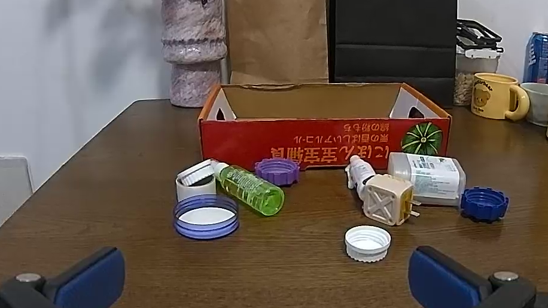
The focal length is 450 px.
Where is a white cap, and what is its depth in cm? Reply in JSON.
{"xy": [368, 242], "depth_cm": 38.1}
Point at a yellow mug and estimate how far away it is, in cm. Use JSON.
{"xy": [498, 95], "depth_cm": 78.5}
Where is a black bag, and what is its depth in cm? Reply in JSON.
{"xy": [393, 17], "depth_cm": 83.2}
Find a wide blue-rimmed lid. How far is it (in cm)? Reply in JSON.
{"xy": [206, 215], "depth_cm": 44.9}
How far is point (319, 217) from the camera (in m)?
0.458
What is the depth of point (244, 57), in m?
0.924
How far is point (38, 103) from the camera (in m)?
1.020
